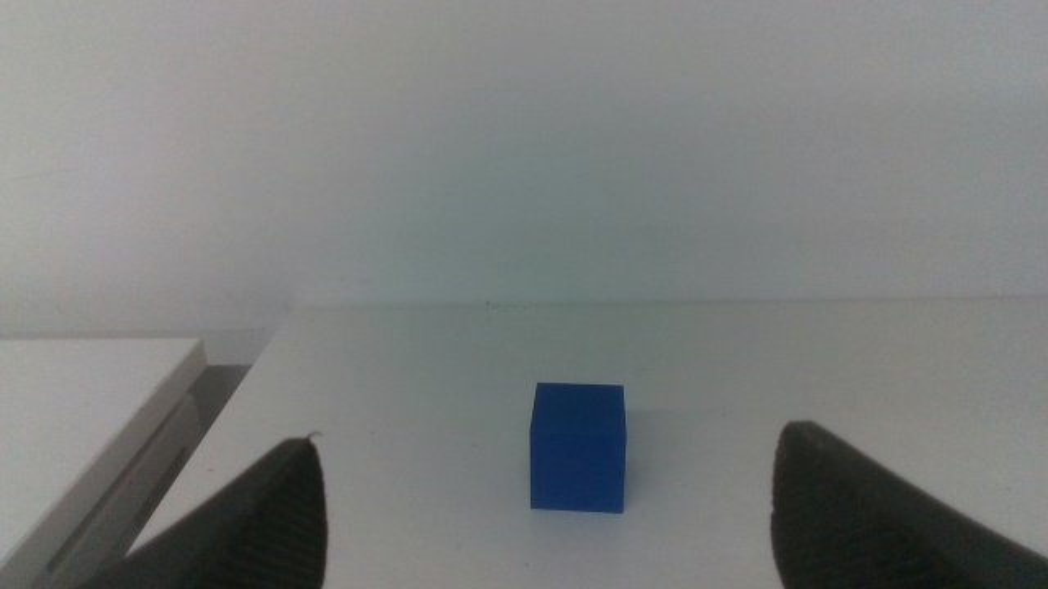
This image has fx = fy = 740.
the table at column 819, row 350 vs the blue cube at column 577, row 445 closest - the blue cube
